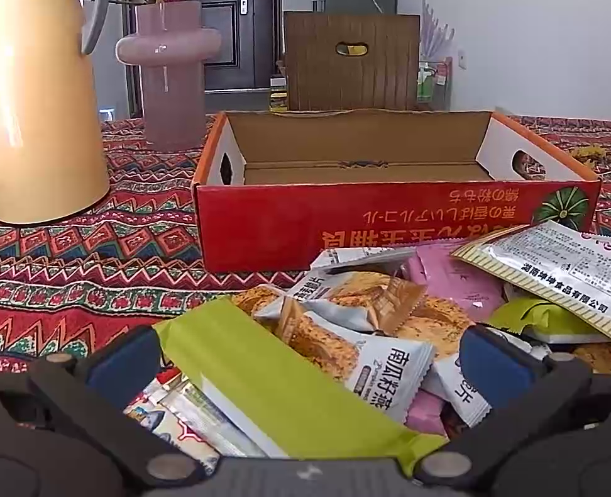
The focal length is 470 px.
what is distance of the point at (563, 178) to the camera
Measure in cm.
38.4cm, roughly.
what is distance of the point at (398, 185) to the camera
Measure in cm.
31.8cm, roughly.
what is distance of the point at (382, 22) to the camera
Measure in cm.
122.2cm, roughly.
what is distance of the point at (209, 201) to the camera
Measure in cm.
31.5cm, roughly.
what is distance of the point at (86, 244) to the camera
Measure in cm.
37.9cm, roughly.
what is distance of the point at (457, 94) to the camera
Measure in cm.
202.1cm, roughly.
